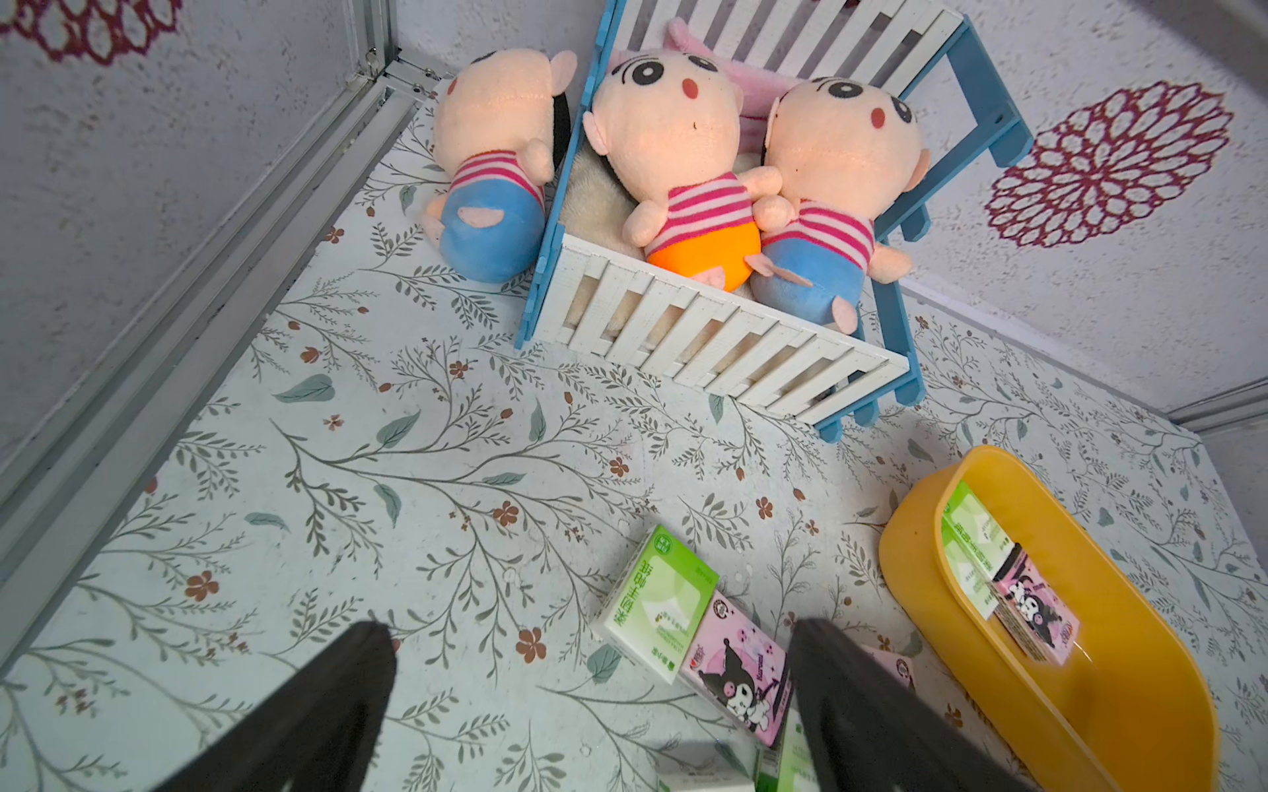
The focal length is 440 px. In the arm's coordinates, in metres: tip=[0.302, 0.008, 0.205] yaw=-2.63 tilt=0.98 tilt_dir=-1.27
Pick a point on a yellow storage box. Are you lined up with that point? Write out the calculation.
Yellow storage box: at (912, 548)
Going straight down, the gripper lands at: (502, 641)
Gap right in the picture ≈ 0.298 m
Gap up in the picture ≈ 0.059 m
Picture right, in the arm's axes = (cos(yaw), sin(yaw)) = (cos(-2.63), sin(-2.63)) = (-0.872, -0.490)
Picture up, in the arm's axes = (-sin(yaw), cos(yaw)) = (0.490, -0.872)
Move = gap right × picture right + gap up × picture up = 0.298 × (-0.872, -0.490) + 0.059 × (0.490, -0.872) = (-0.231, -0.197) m
Goal = tip + move = (0.302, 0.008) + (-0.231, -0.197) = (0.071, -0.189) m
Distance to move = √((-0.231)² + (-0.197)²) = 0.304 m
Lined up (within 0.02 m)? 0.304 ≥ 0.02, so no
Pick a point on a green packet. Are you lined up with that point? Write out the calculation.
Green packet: at (655, 593)
Going straight down, the gripper lands at: (502, 641)
Gap right in the picture ≈ 0.084 m
Gap up in the picture ≈ 0.024 m
Picture right, in the arm's axes = (cos(yaw), sin(yaw)) = (cos(-2.63), sin(-2.63)) = (-0.872, -0.490)
Picture up, in the arm's axes = (-sin(yaw), cos(yaw)) = (0.490, -0.872)
Move = gap right × picture right + gap up × picture up = 0.084 × (-0.872, -0.490) + 0.024 × (0.490, -0.872) = (-0.061, -0.062) m
Goal = tip + move = (0.302, 0.008) + (-0.061, -0.062) = (0.241, -0.054) m
Distance to move = √((-0.061)² + (-0.062)²) = 0.087 m
Lined up (within 0.02 m)? 0.087 ≥ 0.02, so no
